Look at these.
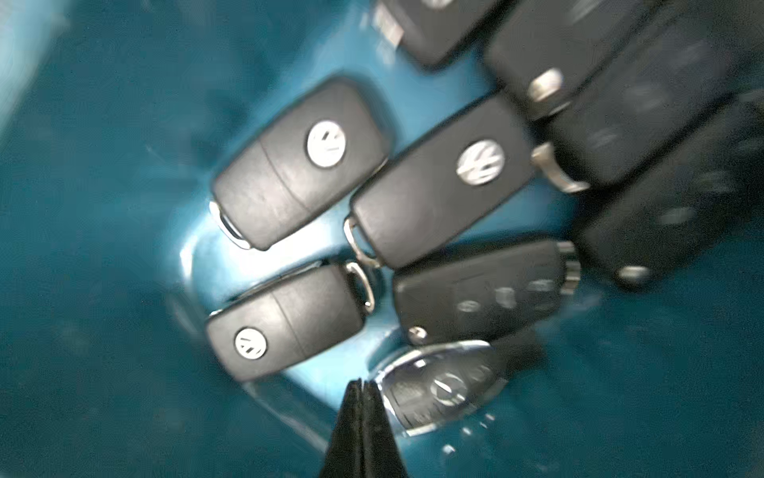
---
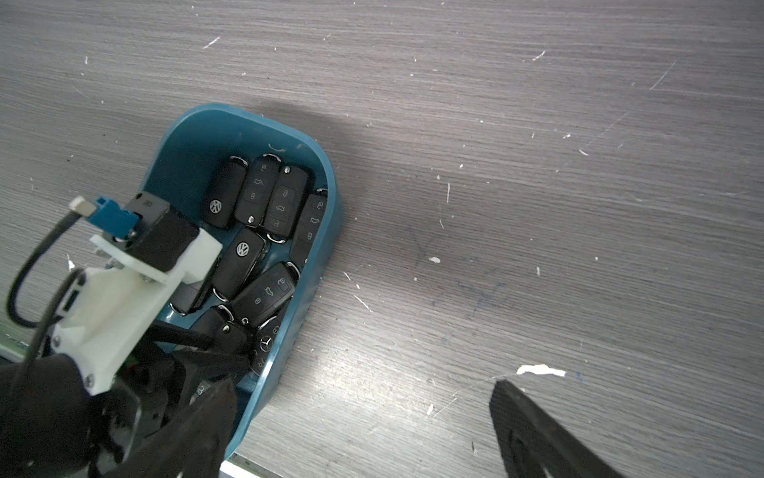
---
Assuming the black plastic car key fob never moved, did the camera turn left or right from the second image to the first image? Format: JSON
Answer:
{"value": "left"}
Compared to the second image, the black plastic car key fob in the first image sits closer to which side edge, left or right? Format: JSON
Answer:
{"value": "right"}
